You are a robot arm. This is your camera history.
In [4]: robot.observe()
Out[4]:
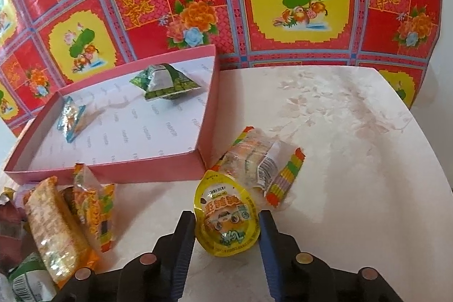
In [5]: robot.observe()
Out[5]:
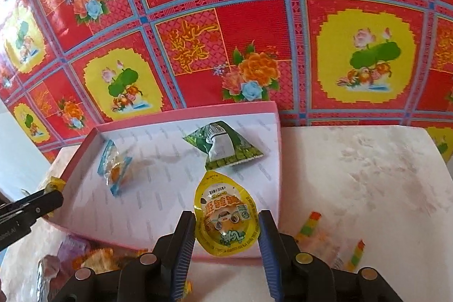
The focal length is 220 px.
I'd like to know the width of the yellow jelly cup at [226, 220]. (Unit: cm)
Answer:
3
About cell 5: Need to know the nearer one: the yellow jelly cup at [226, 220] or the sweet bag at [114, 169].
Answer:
yellow jelly cup
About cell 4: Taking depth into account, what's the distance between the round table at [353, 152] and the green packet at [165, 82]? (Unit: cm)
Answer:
18
